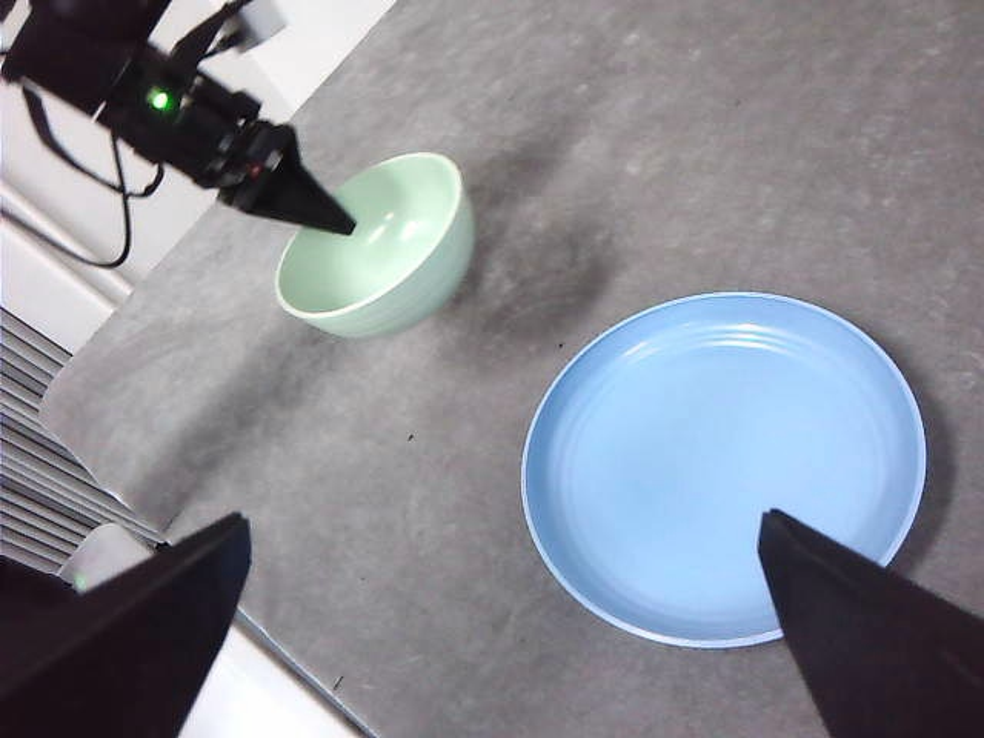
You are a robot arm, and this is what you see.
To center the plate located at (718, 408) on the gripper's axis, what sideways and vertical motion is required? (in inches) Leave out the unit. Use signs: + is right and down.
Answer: (4.7, 3.5)
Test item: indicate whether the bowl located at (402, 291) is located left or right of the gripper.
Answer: left
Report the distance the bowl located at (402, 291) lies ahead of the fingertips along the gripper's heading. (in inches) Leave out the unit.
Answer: 11.3
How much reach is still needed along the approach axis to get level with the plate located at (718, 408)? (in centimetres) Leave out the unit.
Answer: 24.8
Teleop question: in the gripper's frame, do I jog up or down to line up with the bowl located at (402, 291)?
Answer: down
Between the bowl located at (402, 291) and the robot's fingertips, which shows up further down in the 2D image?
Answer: the robot's fingertips
